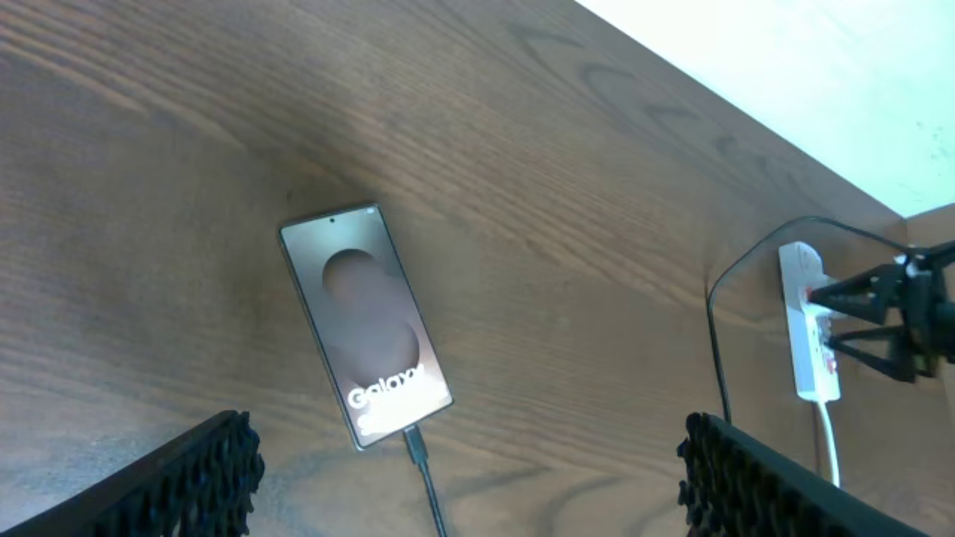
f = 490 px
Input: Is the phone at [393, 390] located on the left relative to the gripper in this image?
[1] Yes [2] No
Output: 1
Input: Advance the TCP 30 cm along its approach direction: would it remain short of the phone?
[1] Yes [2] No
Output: 2
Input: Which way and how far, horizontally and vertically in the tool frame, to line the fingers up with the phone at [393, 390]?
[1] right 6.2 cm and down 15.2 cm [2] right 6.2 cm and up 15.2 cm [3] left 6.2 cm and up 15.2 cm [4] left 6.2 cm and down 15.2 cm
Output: 4
